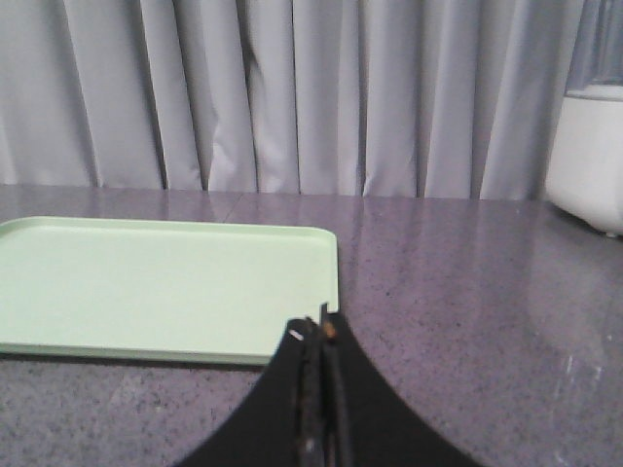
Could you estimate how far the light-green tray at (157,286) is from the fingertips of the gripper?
About 331 millimeters straight-line.

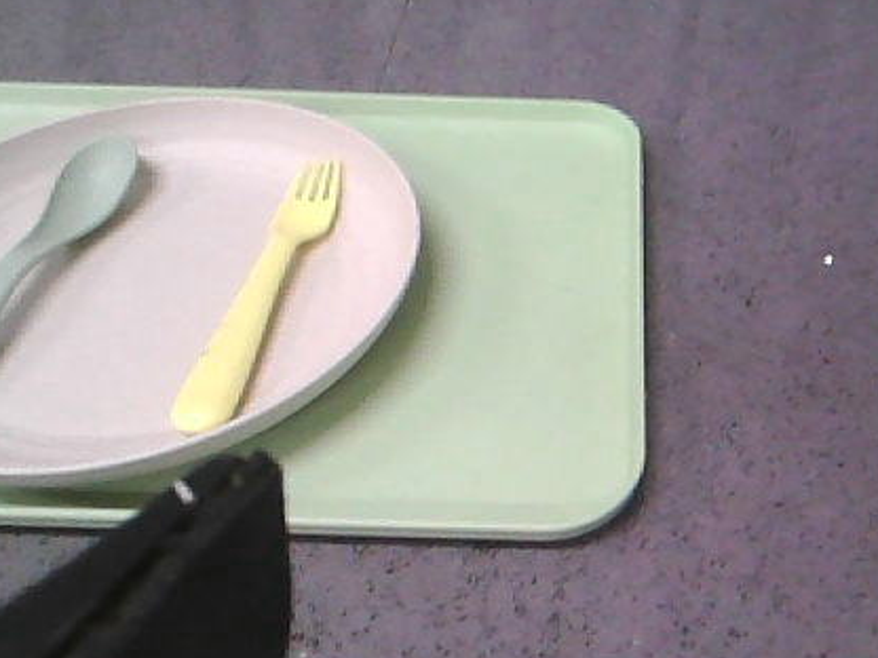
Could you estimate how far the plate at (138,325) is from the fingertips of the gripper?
About 357 millimeters straight-line.

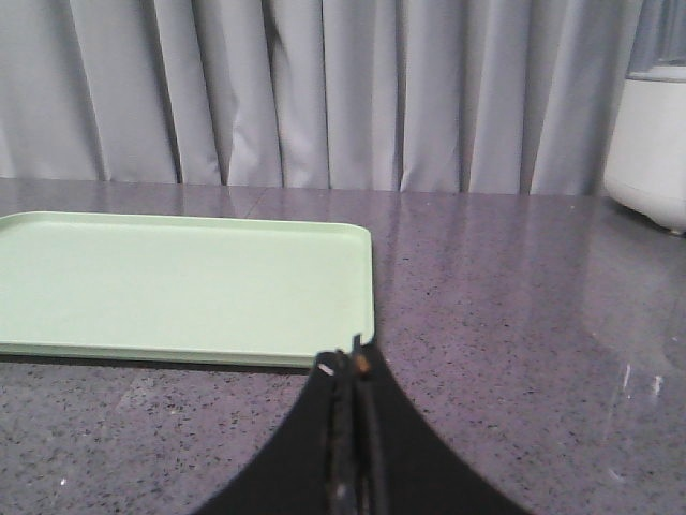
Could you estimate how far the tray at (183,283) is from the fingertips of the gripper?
About 327 millimeters straight-line.

